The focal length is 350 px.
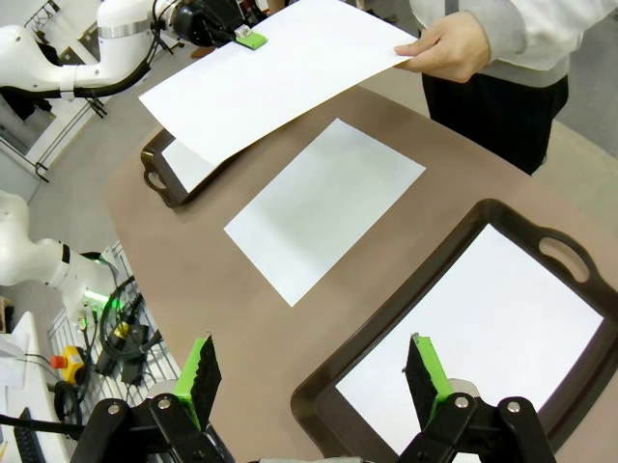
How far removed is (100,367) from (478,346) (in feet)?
2.626

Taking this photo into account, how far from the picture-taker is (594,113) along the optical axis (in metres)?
1.228

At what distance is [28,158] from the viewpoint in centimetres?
311.1

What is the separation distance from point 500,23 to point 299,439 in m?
0.586

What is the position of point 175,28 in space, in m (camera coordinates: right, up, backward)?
(-0.201, 0.315, -0.422)

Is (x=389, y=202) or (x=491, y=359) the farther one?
(x=389, y=202)

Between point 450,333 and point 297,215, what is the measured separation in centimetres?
29.9

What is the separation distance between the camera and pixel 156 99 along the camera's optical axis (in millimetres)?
374

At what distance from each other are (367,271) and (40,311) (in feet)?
9.423

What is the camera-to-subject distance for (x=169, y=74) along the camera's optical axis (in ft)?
9.839

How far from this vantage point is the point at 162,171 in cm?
76.0

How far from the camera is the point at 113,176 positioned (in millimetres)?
865

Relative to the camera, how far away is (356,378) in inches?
16.33

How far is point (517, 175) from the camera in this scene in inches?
17.95

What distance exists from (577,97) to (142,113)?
3336 mm

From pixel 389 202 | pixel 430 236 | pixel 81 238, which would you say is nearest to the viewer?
pixel 430 236

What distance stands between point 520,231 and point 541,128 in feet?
1.105

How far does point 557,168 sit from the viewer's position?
1209 millimetres

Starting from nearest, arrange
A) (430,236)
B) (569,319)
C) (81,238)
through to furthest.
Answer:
(569,319), (430,236), (81,238)

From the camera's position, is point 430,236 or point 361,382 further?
point 430,236

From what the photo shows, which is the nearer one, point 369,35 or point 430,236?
point 369,35

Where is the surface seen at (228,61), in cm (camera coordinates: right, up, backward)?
(-10.1, 22.0, -38.1)

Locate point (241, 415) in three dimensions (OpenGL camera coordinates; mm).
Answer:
(-98, -250, -450)
